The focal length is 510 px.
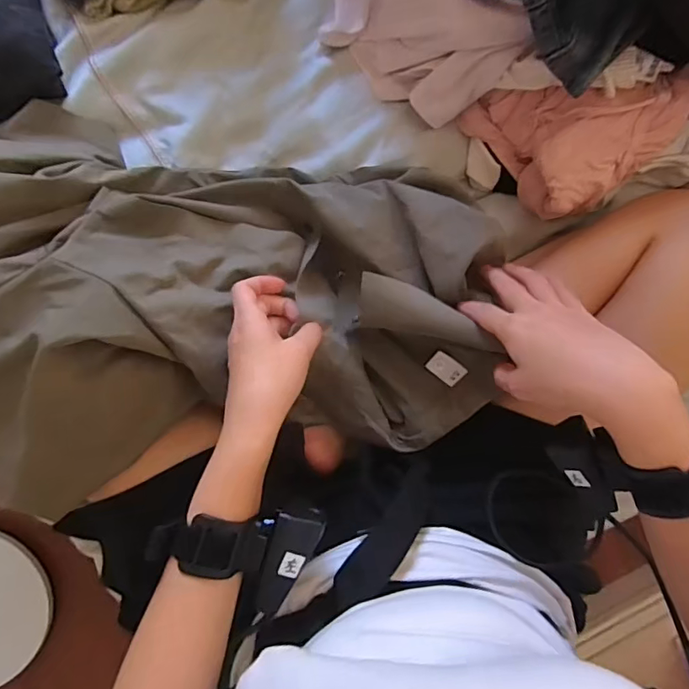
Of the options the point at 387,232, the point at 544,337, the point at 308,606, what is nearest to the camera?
the point at 544,337

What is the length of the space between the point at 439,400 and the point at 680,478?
7.86 inches

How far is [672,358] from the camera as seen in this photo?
0.425 m

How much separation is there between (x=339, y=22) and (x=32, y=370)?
37.3 centimetres

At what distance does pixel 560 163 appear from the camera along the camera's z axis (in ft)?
1.408

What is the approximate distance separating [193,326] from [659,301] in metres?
0.381

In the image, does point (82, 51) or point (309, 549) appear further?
point (82, 51)

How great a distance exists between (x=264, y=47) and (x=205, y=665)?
1.581 feet

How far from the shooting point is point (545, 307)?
1.160ft

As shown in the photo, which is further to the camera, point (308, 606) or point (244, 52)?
point (244, 52)

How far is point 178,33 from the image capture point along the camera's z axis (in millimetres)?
439

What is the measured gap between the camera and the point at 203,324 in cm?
38.7

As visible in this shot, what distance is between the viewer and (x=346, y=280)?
45.7 centimetres

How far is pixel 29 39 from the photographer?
1.315ft

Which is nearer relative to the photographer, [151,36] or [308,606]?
[308,606]

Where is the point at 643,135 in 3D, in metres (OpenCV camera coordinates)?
(0.255, -0.178, 0.416)

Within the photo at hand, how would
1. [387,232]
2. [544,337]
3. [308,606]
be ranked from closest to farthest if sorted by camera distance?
[544,337] < [308,606] < [387,232]

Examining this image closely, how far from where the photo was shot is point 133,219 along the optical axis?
1.291 feet

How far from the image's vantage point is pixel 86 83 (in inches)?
16.63

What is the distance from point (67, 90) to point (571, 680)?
20.48 inches

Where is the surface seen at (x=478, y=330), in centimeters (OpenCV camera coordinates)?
(10.6, -1.1, 39.5)

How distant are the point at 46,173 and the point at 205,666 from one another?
1.150 feet

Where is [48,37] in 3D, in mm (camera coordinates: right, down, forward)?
(-239, -250, 427)
